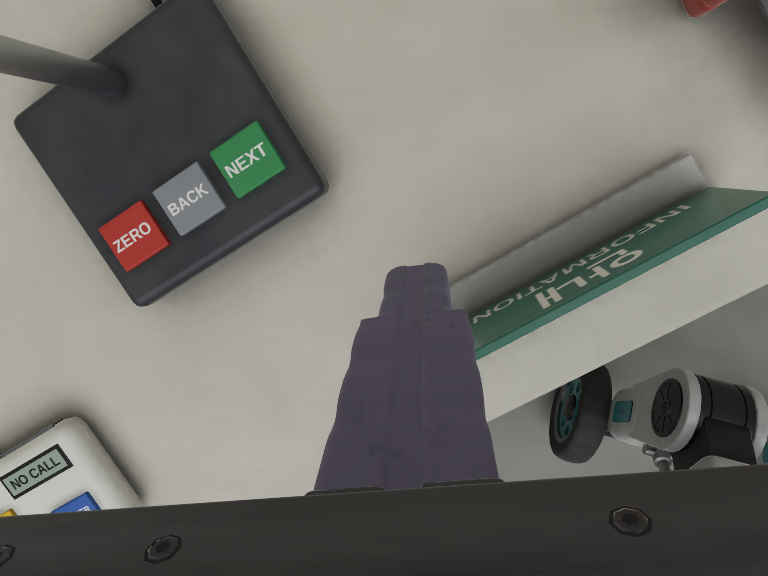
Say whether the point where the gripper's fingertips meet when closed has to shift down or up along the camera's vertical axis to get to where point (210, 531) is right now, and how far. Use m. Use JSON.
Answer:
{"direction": "down", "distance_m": 0.030}

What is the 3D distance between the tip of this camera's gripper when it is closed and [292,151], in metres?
0.20

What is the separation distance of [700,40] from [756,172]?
0.307 ft

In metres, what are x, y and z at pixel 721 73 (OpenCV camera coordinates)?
(0.217, -0.138, 0.362)

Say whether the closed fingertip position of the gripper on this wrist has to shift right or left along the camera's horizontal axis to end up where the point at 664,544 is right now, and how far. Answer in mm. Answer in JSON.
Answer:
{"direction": "right", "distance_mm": 18}

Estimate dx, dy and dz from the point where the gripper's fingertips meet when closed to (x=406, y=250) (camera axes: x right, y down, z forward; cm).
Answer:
(0.3, -3.0, 20.2)

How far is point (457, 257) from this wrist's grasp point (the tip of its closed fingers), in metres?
0.20

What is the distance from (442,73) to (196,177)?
18.1 cm

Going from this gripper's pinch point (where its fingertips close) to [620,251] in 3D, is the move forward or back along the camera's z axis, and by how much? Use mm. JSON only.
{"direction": "forward", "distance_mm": 139}

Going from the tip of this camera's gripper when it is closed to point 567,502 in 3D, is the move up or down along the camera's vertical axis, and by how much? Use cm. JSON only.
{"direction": "down", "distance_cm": 2.4}

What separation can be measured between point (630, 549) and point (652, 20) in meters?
0.39

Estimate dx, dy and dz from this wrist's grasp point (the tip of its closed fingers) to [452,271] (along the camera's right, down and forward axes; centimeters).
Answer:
(3.7, -1.5, 20.1)

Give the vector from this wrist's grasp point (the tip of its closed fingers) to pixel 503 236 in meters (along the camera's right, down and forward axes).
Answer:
(0.072, -0.039, 0.192)

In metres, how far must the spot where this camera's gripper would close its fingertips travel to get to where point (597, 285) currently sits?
0.15

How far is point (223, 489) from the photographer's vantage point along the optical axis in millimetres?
470

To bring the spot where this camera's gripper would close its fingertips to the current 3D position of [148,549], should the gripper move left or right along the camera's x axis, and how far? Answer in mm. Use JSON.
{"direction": "left", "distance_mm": 44}

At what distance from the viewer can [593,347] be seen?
1.340 ft

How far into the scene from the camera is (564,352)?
412mm

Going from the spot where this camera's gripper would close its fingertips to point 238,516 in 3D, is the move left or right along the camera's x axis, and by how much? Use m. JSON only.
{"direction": "left", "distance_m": 0.033}

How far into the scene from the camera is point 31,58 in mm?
290
